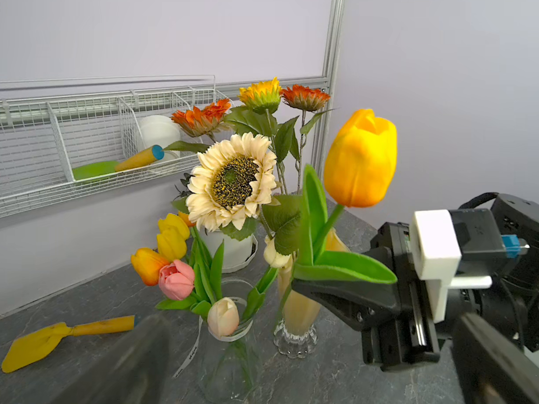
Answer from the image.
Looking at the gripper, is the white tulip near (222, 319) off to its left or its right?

left

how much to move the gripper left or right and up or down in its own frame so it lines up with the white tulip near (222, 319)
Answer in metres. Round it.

left 0.09 metres; down 0.19 metres

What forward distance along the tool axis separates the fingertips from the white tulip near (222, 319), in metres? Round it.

0.15 metres

